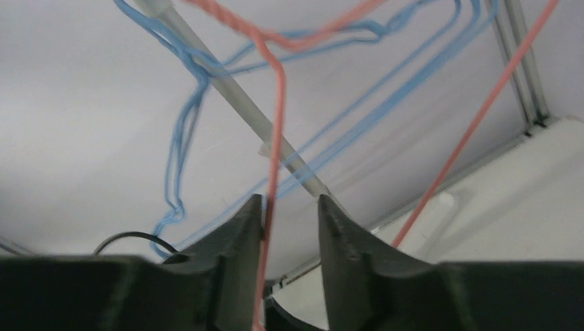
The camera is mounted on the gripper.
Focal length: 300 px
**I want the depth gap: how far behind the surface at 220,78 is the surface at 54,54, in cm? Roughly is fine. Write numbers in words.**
eighteen centimetres

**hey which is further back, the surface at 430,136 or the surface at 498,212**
the surface at 430,136

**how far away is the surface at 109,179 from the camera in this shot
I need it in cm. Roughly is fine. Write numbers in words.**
fifty-eight centimetres

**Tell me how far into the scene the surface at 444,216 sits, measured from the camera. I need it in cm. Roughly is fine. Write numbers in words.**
fifty-two centimetres

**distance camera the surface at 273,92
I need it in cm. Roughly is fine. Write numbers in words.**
fifty-two centimetres

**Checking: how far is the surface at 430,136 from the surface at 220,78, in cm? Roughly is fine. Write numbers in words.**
forty-seven centimetres

